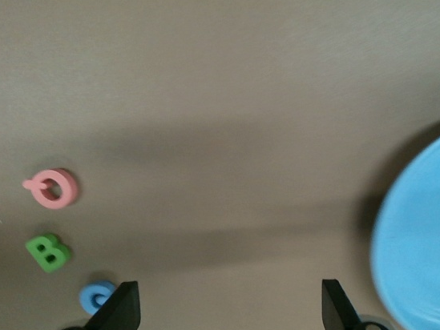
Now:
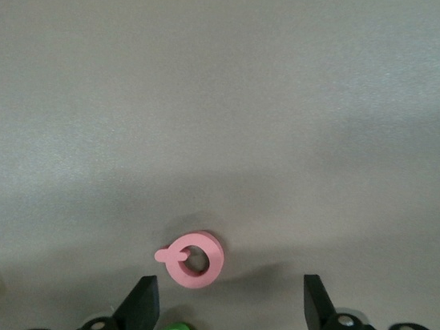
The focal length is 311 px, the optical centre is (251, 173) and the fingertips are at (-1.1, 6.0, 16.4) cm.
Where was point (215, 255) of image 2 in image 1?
[66, 186]
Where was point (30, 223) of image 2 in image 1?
out of view
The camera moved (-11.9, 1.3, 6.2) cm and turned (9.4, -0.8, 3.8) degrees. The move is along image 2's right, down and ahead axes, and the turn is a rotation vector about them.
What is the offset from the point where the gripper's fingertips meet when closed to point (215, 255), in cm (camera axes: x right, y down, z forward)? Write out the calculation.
In image 1: (66, 186)
Lens distortion: small
Without the rotation = (66, 186) rotated by (-9.4, 0.8, -3.8) degrees = (71, 250)
Parallax in x = 71 - 215 = -144 px
Pixels from centre = 71 - 251 = -180 px
Depth = (focal length × move right - pixels from centre × move ahead) / parallax = (311 × (-11.9) - (-180) × 6.2) / (-144) = (-3700.9 - (-1116)) / (-144) = -2584.9 / (-144) = 18.0 cm
Right of the camera = (x - centre x) × depth / focal length = (215 - 251) × 18.0 / 311 = -2.1 cm
Down from the camera = (y - centre y) × depth / focal length = (255 - 173) × 18.0 / 311 = 4.7 cm
Offset = (right, down, depth) - fingertips = (-2.1, 4.7, 18.0) - (-1.1, 6.0, 16.4) = (-1.0, -1.3, 1.6) cm
Would closing now pinch that exact spot? no
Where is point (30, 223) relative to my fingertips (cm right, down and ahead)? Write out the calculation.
In image 1: out of view, so can't triangulate
Estimated depth ≈ 18.7 cm
Right of the camera ≈ -13.5 cm
Down from the camera ≈ 3.0 cm
Offset = (right, down, depth) - fingertips = (-13.5, 3.0, 18.7) - (-1.1, 6.0, 16.4) = (-12.4, -3.0, 2.3) cm
Would closing now pinch that exact spot? no
